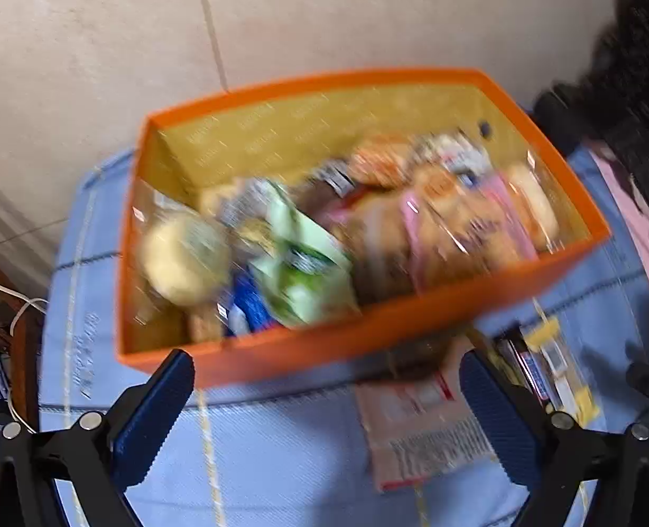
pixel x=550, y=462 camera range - 0.050 m
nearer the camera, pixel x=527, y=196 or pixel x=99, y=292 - Pixel x=527, y=196
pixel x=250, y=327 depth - 0.224 m
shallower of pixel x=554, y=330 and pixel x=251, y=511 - Pixel x=251, y=511
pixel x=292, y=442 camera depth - 0.217 m
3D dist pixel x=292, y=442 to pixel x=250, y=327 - 0.094 m
